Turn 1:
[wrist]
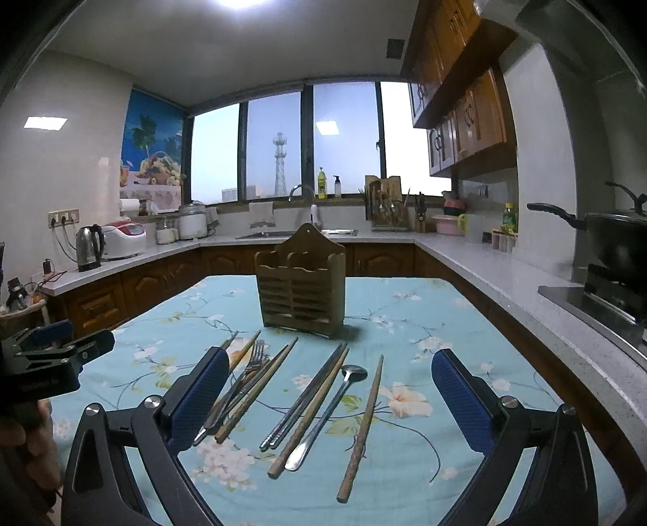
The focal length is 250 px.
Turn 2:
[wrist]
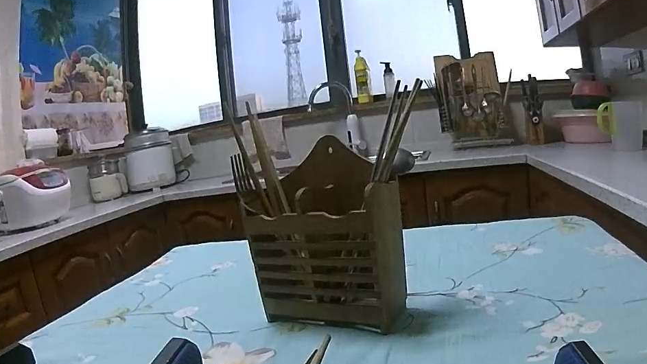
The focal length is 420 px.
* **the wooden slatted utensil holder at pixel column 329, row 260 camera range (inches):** 15
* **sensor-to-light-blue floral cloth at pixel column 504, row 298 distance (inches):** 16
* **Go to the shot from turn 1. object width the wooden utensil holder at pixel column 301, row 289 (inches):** 6
